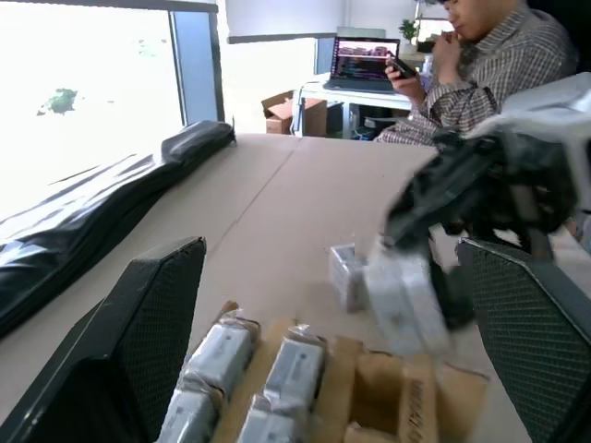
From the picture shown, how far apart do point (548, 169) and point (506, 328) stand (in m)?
0.11

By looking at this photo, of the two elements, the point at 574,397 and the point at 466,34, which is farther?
the point at 466,34

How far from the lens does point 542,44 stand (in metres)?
0.79

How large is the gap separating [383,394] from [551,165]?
0.468ft

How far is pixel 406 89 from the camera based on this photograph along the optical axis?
104.7 cm

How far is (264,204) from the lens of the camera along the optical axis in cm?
45.5

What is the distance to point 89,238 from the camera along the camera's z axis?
0.33 metres

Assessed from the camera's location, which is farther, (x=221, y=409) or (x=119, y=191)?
(x=119, y=191)

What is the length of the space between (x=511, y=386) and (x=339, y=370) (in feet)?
0.44

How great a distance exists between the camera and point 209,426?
17.1cm

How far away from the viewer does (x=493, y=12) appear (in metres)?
0.85

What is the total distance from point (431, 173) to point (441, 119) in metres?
0.86

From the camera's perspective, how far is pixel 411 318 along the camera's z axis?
0.18 meters

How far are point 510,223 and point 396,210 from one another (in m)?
0.06

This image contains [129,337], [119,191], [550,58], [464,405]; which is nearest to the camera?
[129,337]

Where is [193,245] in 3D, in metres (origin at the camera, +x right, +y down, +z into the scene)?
(-0.028, 0.005, 0.096)

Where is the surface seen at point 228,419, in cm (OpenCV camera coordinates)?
(-3.4, 9.5, 17.7)

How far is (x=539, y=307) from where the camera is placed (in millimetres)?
69

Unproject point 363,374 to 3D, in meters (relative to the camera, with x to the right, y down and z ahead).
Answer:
(0.036, 0.082, 0.203)

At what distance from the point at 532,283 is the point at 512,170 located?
10.5cm

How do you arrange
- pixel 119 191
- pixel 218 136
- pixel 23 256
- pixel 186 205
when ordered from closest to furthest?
pixel 23 256, pixel 119 191, pixel 186 205, pixel 218 136

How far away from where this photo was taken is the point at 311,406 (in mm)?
180

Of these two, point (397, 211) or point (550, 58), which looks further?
point (550, 58)
